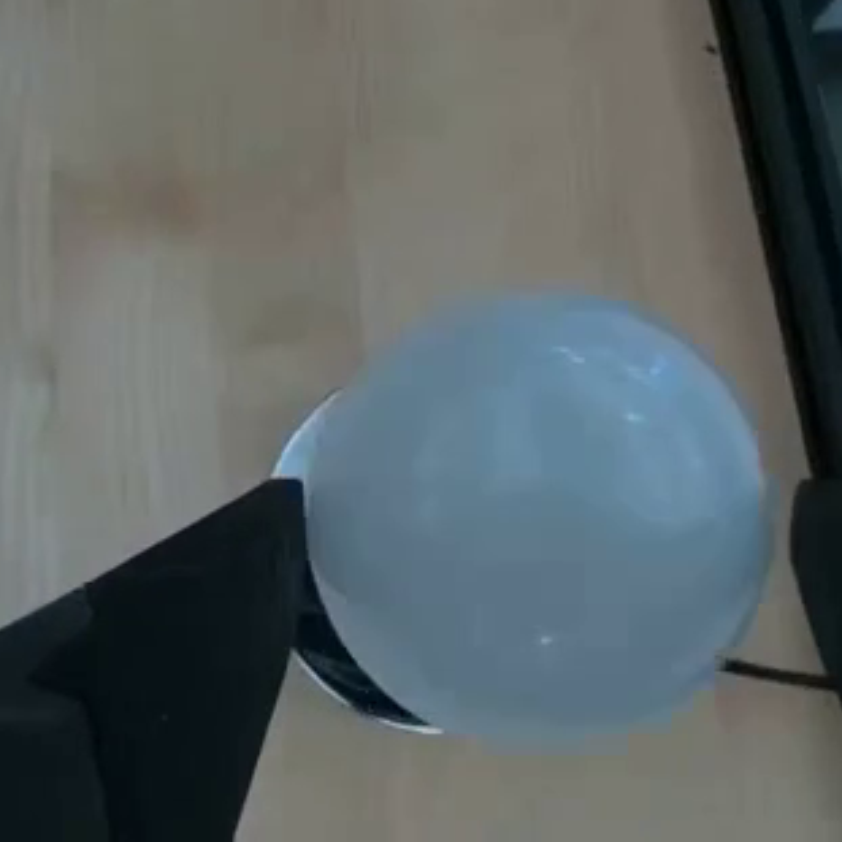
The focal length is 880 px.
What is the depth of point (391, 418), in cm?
11.3
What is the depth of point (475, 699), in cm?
10.8
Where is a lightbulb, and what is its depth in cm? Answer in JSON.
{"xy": [537, 467], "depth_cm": 10.7}
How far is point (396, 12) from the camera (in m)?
0.268
